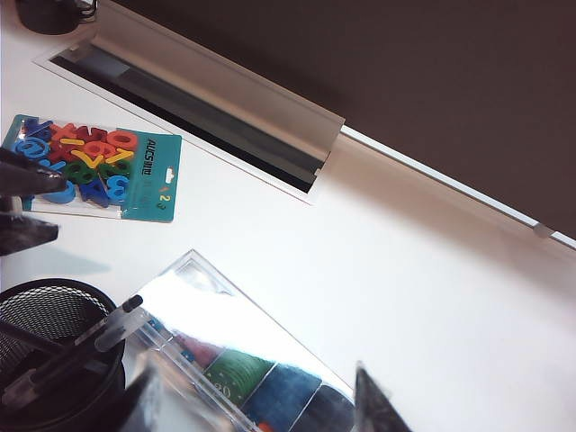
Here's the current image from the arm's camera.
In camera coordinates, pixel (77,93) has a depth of 502mm.
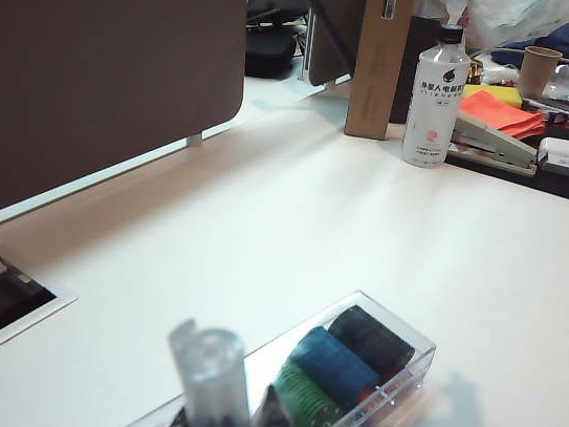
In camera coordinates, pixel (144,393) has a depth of 337mm.
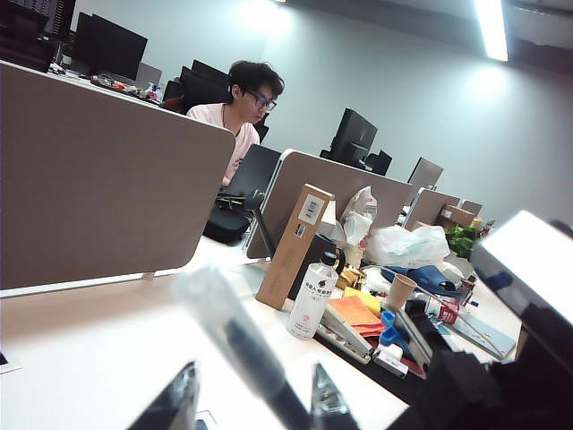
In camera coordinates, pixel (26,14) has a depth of 2610mm.
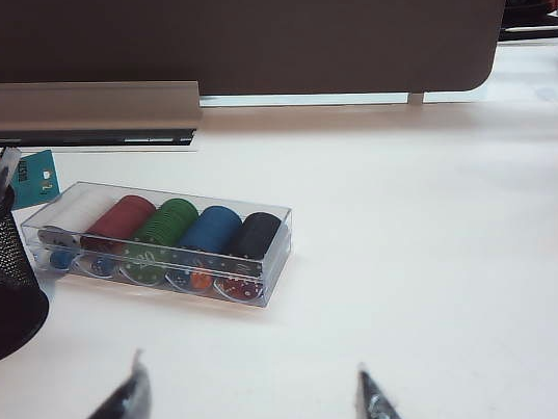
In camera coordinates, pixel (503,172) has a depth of 520mm.
